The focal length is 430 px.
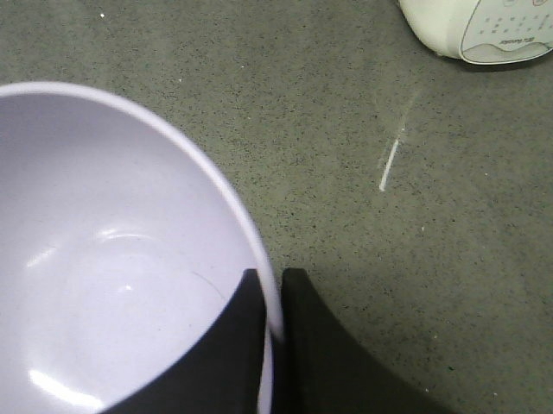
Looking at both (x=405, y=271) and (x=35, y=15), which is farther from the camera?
(x=35, y=15)

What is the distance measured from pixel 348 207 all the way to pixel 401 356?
15.5 centimetres

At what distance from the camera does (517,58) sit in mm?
555

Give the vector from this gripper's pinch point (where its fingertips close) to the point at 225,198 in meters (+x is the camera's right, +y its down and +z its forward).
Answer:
(-0.014, -0.029, 0.003)

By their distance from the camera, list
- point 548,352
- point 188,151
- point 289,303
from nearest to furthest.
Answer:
1. point 289,303
2. point 188,151
3. point 548,352

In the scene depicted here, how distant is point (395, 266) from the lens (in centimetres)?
42.6

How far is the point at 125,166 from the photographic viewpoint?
149 millimetres

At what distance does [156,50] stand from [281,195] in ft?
0.937

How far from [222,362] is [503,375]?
1.270ft

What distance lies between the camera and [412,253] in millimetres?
434

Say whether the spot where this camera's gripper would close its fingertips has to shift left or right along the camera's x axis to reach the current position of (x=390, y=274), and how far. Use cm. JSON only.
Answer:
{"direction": "right", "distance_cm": 11.3}

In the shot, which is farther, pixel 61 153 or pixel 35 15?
pixel 35 15

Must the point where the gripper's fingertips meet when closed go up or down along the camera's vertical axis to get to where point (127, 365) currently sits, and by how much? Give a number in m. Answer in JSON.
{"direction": "down", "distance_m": 0.032}

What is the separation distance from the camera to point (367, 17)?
638 mm

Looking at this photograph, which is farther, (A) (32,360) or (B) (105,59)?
(B) (105,59)

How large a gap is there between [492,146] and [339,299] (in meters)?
0.272

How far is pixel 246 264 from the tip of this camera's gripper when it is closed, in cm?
2.4

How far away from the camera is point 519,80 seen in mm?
570

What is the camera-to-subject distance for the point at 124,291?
16.0 cm

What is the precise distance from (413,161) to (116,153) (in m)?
0.411

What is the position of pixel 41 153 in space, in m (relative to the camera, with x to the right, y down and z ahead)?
(-0.077, -0.013, 0.143)

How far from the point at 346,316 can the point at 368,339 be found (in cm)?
2.7

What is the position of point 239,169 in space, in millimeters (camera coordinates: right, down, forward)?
(-40, -27, 484)

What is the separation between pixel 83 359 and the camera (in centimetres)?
15.8

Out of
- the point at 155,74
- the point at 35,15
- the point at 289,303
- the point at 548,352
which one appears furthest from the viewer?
the point at 35,15

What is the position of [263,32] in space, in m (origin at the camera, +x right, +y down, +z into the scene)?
(-0.017, -0.231, 0.615)

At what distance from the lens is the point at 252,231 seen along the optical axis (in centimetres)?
11.9
